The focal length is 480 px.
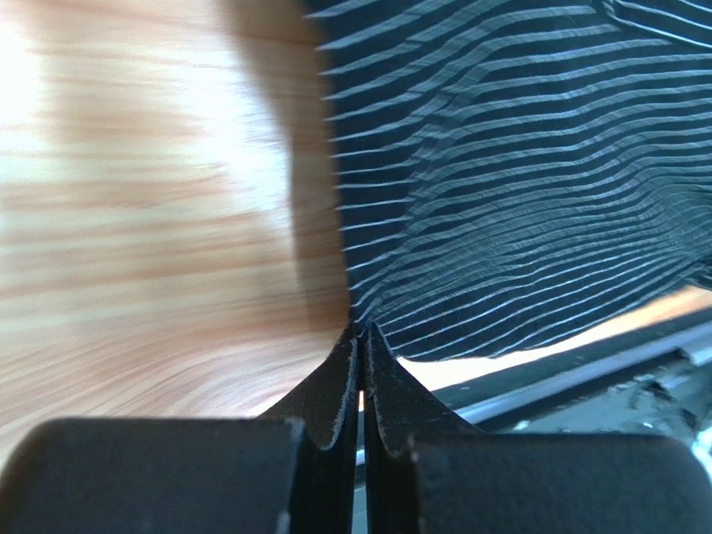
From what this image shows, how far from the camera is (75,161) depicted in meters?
0.098

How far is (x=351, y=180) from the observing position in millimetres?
131

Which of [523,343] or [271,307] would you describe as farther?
[523,343]

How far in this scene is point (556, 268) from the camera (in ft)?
0.625

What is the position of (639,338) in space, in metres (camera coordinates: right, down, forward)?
(0.159, 0.040, 0.265)

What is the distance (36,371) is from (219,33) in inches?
3.45

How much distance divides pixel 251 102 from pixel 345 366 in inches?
2.47

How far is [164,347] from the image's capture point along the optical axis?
0.413 ft

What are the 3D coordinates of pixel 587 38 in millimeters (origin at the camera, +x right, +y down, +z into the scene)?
(71, -70, 146)

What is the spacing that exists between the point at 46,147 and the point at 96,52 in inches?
0.82

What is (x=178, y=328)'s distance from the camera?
4.93 inches

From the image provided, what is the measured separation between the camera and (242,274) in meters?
0.127

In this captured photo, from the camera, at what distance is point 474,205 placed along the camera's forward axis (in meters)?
0.157

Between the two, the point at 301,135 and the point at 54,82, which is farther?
the point at 301,135

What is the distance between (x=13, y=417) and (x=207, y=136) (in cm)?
8.2

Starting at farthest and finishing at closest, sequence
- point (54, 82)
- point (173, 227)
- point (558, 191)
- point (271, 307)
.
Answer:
point (558, 191)
point (271, 307)
point (173, 227)
point (54, 82)

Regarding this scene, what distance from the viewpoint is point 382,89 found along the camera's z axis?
123mm

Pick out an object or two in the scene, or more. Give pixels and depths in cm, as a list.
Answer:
- fabric [550,167]: 16.3 cm
